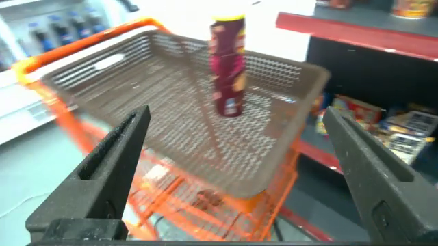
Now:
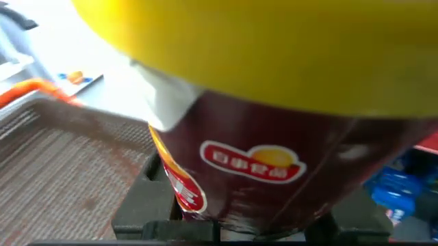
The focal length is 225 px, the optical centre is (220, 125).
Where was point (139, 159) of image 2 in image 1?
hidden
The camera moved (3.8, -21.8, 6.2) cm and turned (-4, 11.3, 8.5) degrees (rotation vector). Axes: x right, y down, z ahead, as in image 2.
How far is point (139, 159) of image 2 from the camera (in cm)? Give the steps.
In image 1: hidden, so can't triangulate
Depth ≈ 50.5 cm
